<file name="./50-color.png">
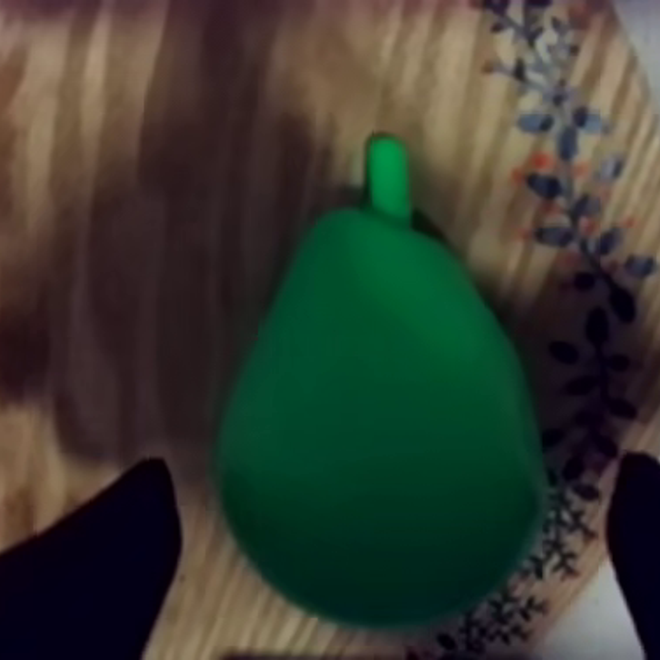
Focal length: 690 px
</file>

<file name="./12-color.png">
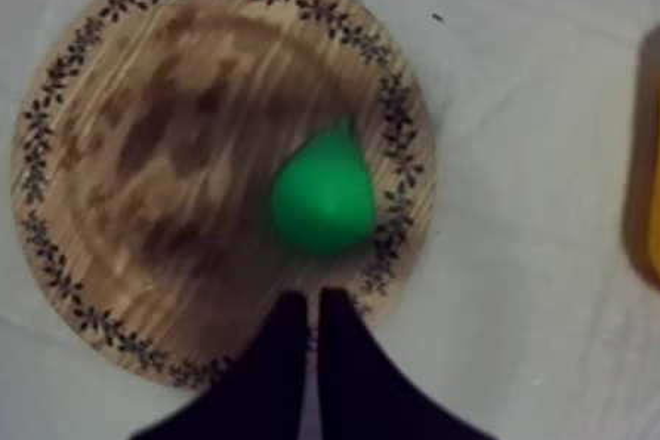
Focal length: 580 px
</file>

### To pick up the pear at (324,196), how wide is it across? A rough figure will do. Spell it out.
Six centimetres

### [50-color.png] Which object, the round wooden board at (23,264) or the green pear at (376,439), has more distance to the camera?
The round wooden board

